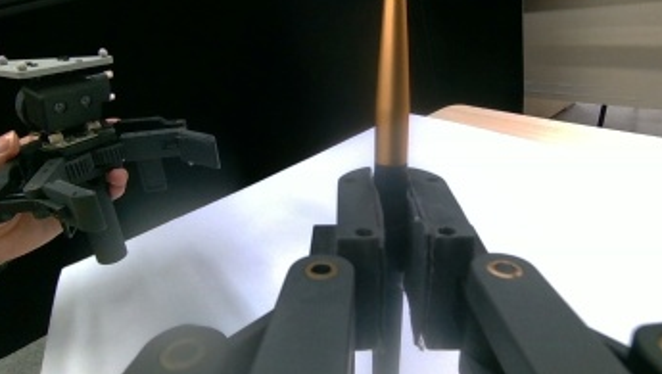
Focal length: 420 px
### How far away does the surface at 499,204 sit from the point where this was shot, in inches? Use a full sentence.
In camera coordinates, the surface at 499,204 has a depth of 14.3 inches.

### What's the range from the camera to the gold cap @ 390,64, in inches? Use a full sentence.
The depth of the gold cap @ 390,64 is 3.7 inches.

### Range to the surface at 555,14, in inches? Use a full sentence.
The camera sees the surface at 555,14 at a depth of 56.8 inches.

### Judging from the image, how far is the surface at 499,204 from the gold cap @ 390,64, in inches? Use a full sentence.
The direct distance between the surface at 499,204 and the gold cap @ 390,64 works out to 12.0 inches.

